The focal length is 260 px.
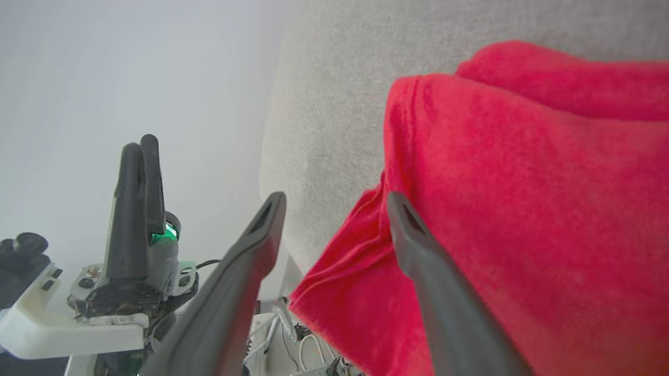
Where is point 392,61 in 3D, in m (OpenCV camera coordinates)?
(0.041, -0.086, 0.177)

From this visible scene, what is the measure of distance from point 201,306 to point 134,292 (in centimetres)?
14.9

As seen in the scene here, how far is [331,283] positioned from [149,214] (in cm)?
13.5

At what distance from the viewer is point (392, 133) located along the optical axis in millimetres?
137

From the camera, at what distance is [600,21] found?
0.283 ft

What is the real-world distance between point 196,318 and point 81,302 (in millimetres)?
169

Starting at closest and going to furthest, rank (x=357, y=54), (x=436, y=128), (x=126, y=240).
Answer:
(x=436, y=128), (x=126, y=240), (x=357, y=54)

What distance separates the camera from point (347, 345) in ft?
0.431

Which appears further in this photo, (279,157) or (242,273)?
(279,157)

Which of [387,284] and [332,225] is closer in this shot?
[387,284]

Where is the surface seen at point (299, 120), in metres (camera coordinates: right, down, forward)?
(-0.040, -0.077, 0.301)

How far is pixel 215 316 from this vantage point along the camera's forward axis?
6.2 centimetres

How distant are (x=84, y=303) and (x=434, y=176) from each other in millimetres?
227

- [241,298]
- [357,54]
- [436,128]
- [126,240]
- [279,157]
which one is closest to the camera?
[241,298]

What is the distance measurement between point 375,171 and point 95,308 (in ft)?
0.664

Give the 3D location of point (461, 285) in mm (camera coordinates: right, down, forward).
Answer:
(33, 26, 65)

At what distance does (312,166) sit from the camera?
0.863 feet

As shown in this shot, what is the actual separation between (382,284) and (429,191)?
0.055m

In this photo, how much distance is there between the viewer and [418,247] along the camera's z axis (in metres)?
0.076

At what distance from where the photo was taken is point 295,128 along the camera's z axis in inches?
12.20

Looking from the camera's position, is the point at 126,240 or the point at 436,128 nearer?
the point at 436,128

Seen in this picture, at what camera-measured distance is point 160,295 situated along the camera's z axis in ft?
0.585

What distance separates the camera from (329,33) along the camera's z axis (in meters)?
0.264
